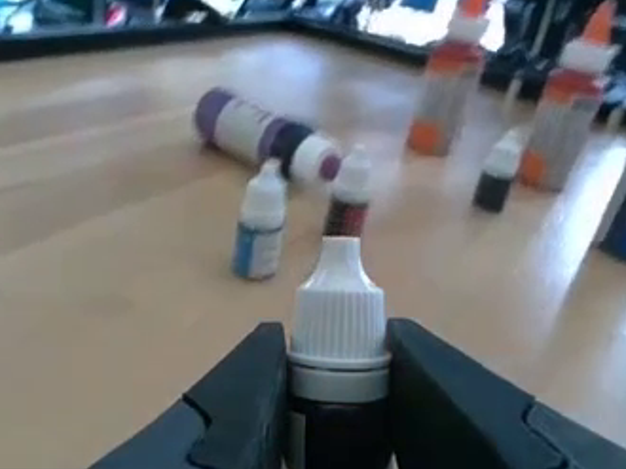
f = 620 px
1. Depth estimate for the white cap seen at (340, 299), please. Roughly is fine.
9 centimetres
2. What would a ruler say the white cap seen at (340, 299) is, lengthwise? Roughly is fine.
2 centimetres
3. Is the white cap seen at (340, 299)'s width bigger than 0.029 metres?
no
